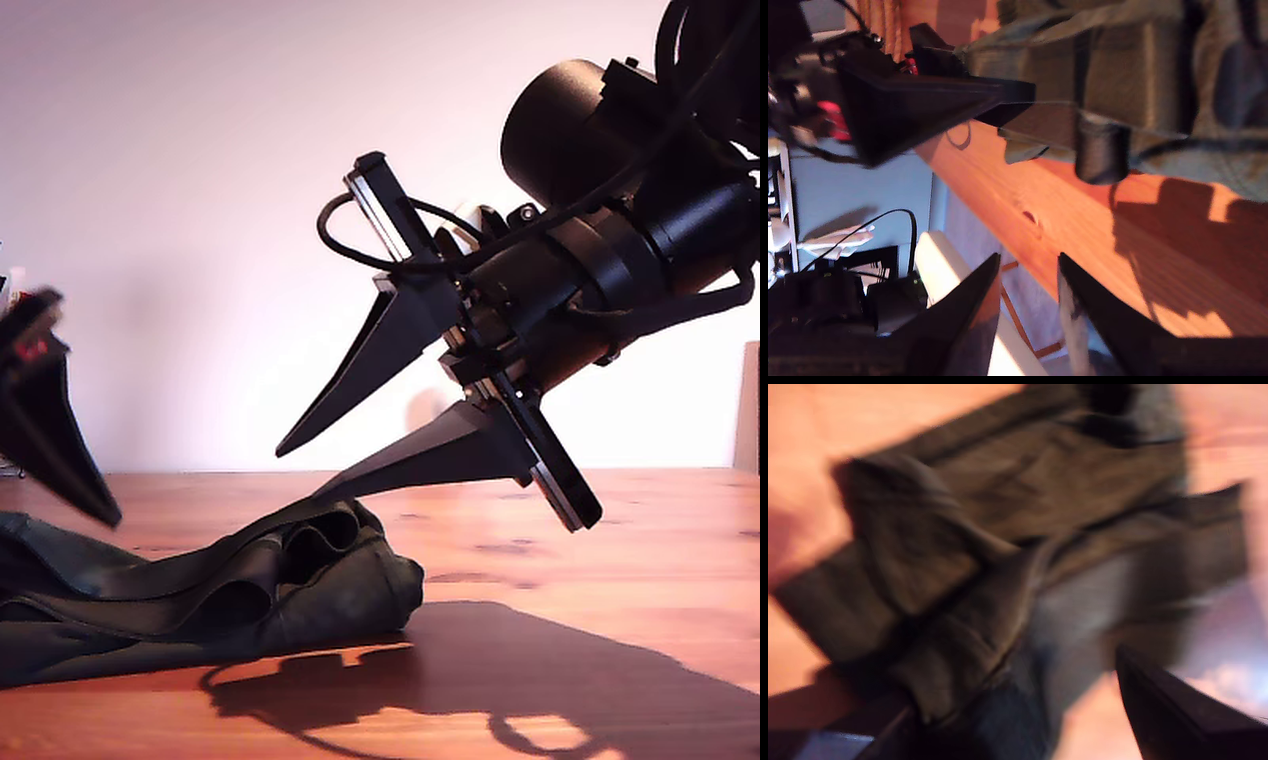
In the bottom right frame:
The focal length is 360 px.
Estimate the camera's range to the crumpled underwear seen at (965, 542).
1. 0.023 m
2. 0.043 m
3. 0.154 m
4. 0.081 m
3
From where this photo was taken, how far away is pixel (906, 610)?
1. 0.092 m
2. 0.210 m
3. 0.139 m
3
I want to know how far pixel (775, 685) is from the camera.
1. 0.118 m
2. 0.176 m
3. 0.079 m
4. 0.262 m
1
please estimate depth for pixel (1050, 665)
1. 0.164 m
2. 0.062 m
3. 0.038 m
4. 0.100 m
1
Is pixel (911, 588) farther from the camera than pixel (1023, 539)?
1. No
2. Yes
1
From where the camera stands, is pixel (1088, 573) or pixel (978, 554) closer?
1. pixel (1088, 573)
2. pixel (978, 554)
2
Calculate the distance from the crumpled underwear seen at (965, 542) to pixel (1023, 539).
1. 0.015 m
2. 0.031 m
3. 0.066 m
2
